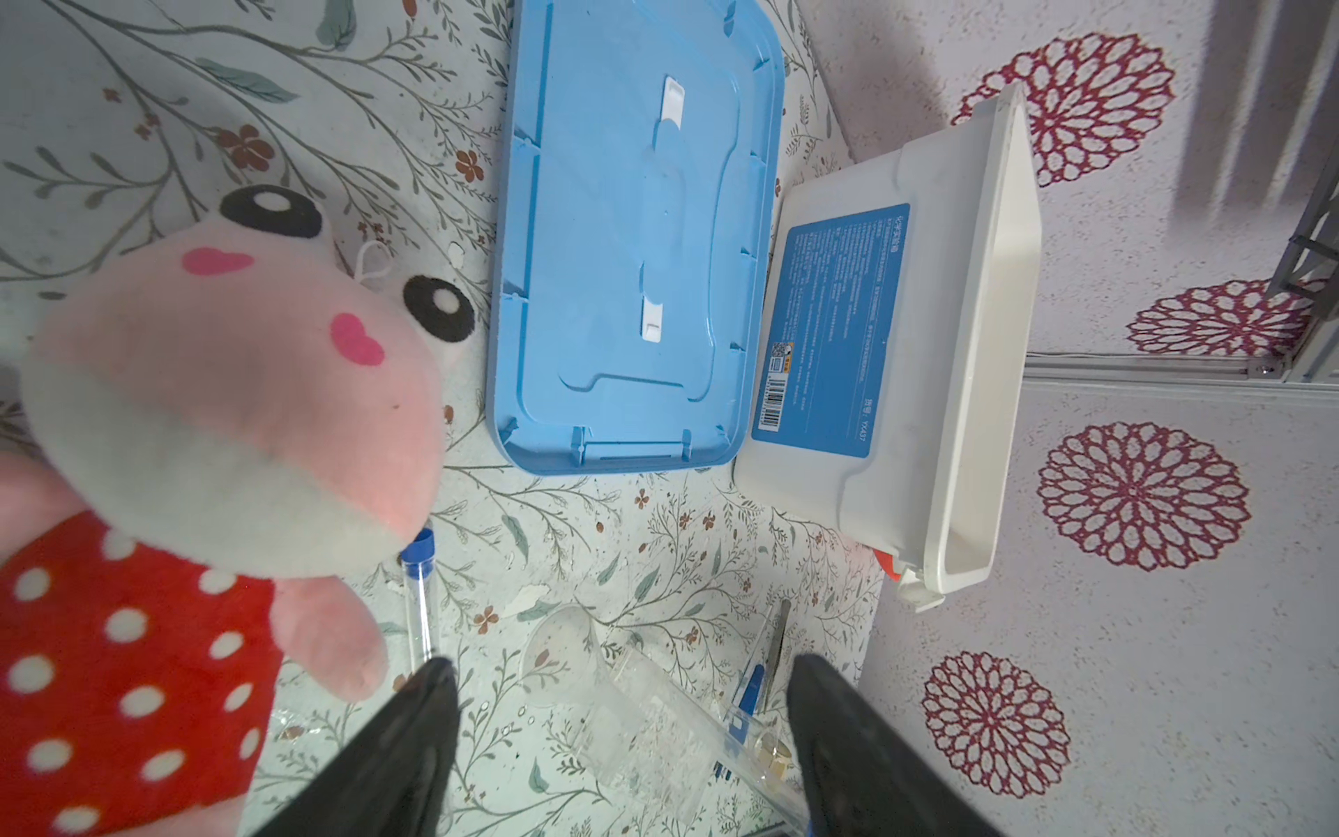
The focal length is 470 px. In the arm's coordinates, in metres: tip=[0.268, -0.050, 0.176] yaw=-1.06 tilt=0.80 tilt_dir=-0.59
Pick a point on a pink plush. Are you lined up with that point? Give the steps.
Pink plush: at (234, 399)
Where the gripper would land if it went straight down: (428, 535)
Offset right in the picture: about -0.050 m
Offset up in the picture: about 0.051 m
Picture right, in the arm's axes = (cos(yaw), sin(yaw)) = (cos(-1.06), sin(-1.06)) = (0.489, -0.872)
Picture up, in the arm's axes = (-sin(yaw), cos(yaw)) = (0.872, 0.489)
Move = offset right * picture right + offset up * picture up = -0.050 * (0.489, -0.872) + 0.051 * (0.872, 0.489) = (0.020, 0.069) m
New position = tip + move = (0.268, -0.050) + (0.020, 0.069) = (0.288, 0.019) m
Length of the move = sqrt(0.020^2 + 0.069^2) = 0.072 m
Lined up (within 0.02 m)? 0.072 >= 0.02, so no
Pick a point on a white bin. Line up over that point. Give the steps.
White bin: at (913, 498)
Where the gripper would land if it went straight down: (428, 535)
Offset right in the picture: about 0.282 m
Offset up in the picture: about -0.029 m, ignoring height (the point only appears above the landing spot because of the viewpoint)
Picture right, in the arm's axes = (cos(yaw), sin(yaw)) = (cos(-1.06), sin(-1.06)) = (0.489, -0.872)
Picture up, in the arm's axes = (-sin(yaw), cos(yaw)) = (0.872, 0.489)
Move = offset right * picture right + offset up * picture up = 0.282 * (0.489, -0.872) + (-0.029) * (0.872, 0.489) = (0.113, -0.260) m
New position = tip + move = (0.268, -0.050) + (0.113, -0.260) = (0.381, -0.310) m
Length of the move = sqrt(0.113^2 + (-0.260)^2) = 0.283 m
Lined up before moving (within 0.02 m)? 0.283 >= 0.02, so no
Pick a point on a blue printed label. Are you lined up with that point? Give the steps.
Blue printed label: at (844, 254)
Where the gripper would land if it went straight down: (428, 535)
Offset right in the picture: about 0.335 m
Offset up in the picture: about 0.133 m
Picture right, in the arm's axes = (cos(yaw), sin(yaw)) = (cos(-1.06), sin(-1.06)) = (0.489, -0.872)
Picture up, in the arm's axes = (-sin(yaw), cos(yaw)) = (0.872, 0.489)
Move = offset right * picture right + offset up * picture up = 0.335 * (0.489, -0.872) + 0.133 * (0.872, 0.489) = (0.280, -0.227) m
New position = tip + move = (0.268, -0.050) + (0.280, -0.227) = (0.548, -0.277) m
Length of the move = sqrt(0.280^2 + (-0.227)^2) = 0.360 m
Lined up (within 0.02 m)? 0.360 >= 0.02, so no
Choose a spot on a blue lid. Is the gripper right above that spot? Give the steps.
Blue lid: at (648, 88)
Where the gripper would land if it went straight down: (428, 535)
Offset right in the picture: about 0.176 m
Offset up in the picture: about 0.220 m
Picture right, in the arm's axes = (cos(yaw), sin(yaw)) = (cos(-1.06), sin(-1.06)) = (0.489, -0.872)
Picture up, in the arm's axes = (-sin(yaw), cos(yaw)) = (0.872, 0.489)
Move = offset right * picture right + offset up * picture up = 0.176 * (0.489, -0.872) + 0.220 * (0.872, 0.489) = (0.278, -0.046) m
New position = tip + move = (0.268, -0.050) + (0.278, -0.046) = (0.546, -0.096) m
Length of the move = sqrt(0.278^2 + (-0.046)^2) = 0.282 m
Lined up (within 0.02 m)? 0.282 >= 0.02, so no
